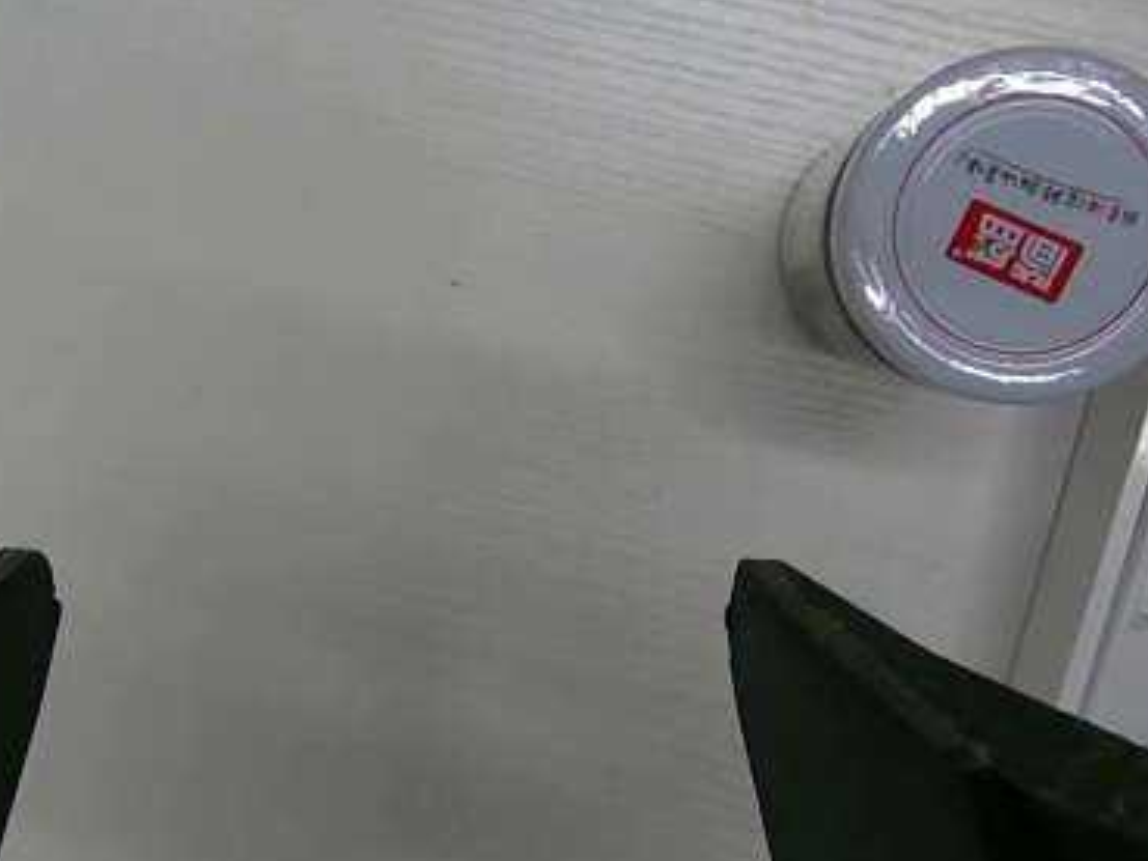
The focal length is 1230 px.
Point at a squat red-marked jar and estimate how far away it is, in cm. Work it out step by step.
Location: (1006, 234)
Edge pixels: (902, 97), (1111, 380)
Size in pixels = sqrt((1111 - 902)**2 + (380 - 97)**2) = 352 px
True size ~ 6.1 cm
Depth = focal length * true size / size in pixels = 1230 * 6.1 / 352 = 21.3 cm
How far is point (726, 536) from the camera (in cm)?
31.6
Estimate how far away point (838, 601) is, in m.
0.123
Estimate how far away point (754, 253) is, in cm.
30.6
